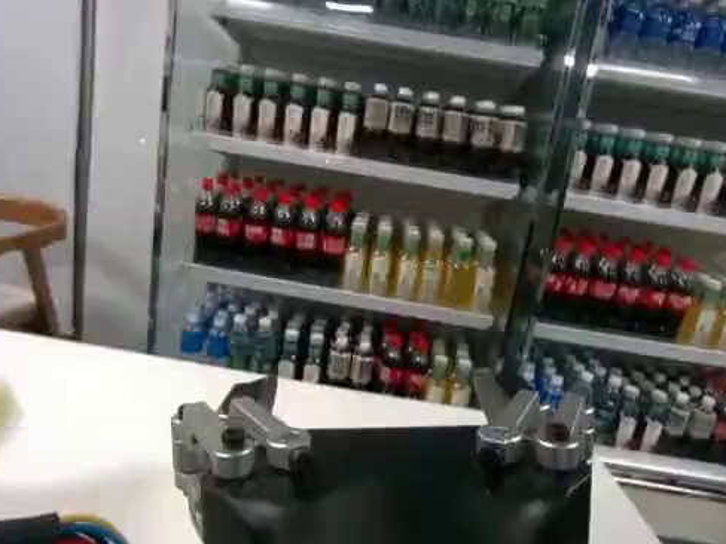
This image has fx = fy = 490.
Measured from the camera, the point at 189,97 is 1.30 m away.
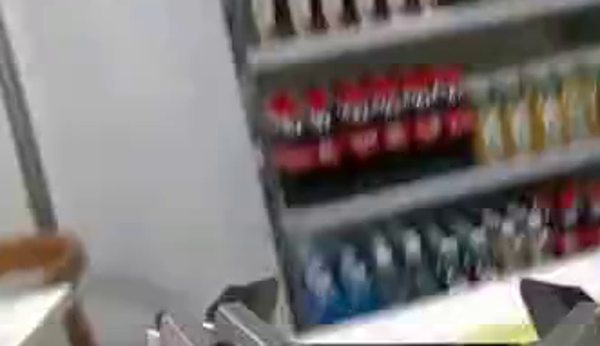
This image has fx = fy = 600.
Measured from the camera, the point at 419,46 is 1.29 m away.
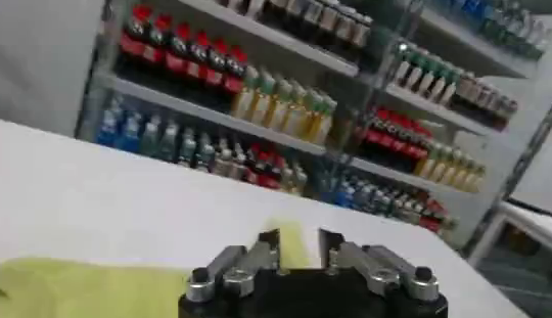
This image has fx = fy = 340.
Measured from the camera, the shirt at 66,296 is 0.27 m away.
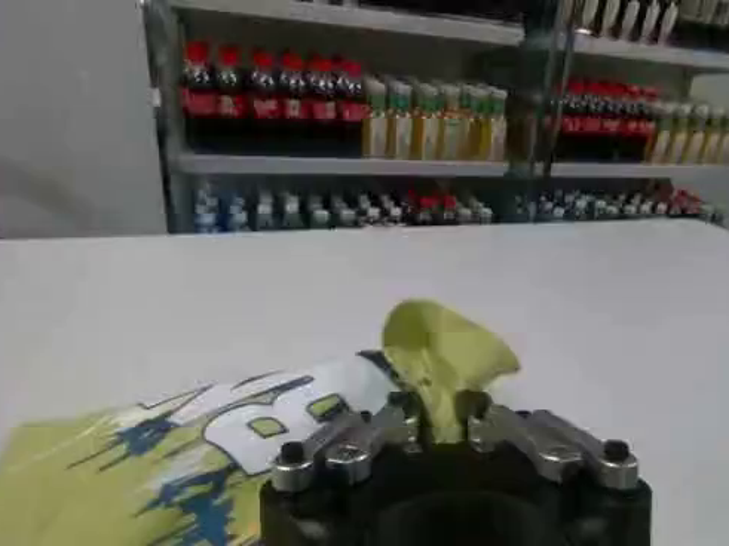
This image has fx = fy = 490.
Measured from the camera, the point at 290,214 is 1.32 m away.
